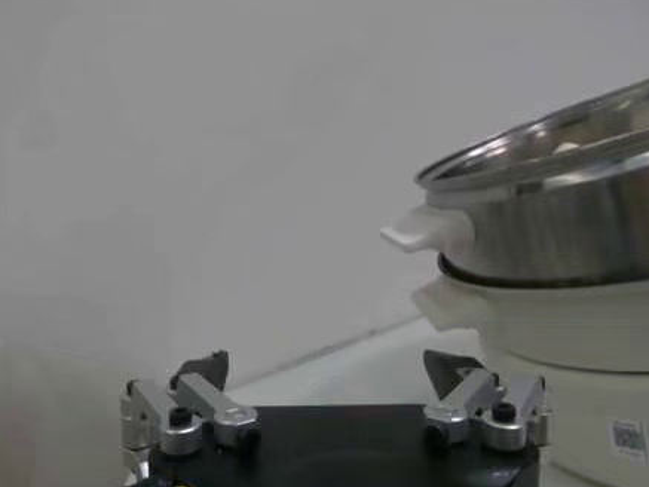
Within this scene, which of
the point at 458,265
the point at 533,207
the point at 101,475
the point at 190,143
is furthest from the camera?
the point at 101,475

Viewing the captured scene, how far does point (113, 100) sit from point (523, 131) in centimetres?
49.6

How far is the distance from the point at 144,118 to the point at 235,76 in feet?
0.432

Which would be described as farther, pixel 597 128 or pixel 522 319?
pixel 597 128

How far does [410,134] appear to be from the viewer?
0.672 m

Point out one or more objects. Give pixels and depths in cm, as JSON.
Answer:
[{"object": "white side handle", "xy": [426, 232], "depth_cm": 32.9}]

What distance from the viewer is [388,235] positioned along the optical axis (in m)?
0.357

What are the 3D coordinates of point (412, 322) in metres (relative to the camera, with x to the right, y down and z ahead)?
(0.121, 0.111, 0.690)

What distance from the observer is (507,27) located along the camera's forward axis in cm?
66.1

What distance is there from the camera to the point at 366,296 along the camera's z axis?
699mm

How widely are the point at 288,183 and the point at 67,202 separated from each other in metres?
0.301

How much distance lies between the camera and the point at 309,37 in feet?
2.102

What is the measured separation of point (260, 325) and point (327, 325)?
9.5 cm

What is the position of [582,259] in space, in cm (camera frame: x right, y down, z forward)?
(13.8, 0.8, 26.8)

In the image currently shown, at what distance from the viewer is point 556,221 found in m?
0.271

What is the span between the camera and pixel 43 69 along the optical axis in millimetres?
614

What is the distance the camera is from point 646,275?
0.829ft

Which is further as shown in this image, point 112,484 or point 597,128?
point 112,484
